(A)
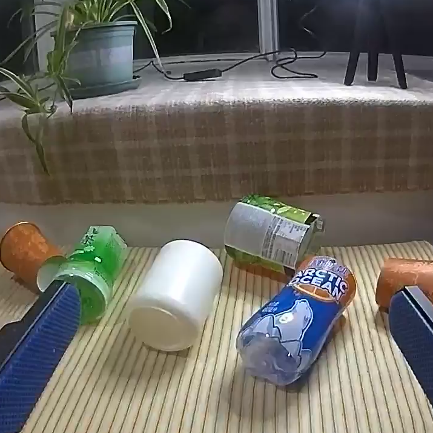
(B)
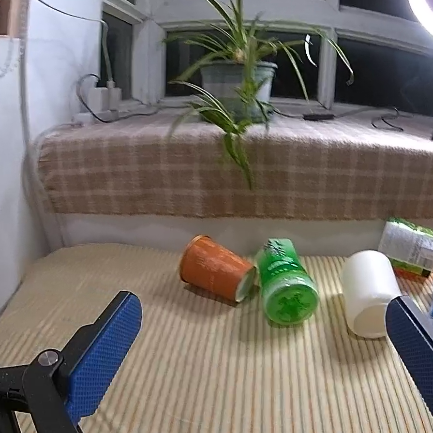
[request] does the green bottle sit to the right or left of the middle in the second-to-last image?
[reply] left
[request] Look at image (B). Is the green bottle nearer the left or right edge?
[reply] right
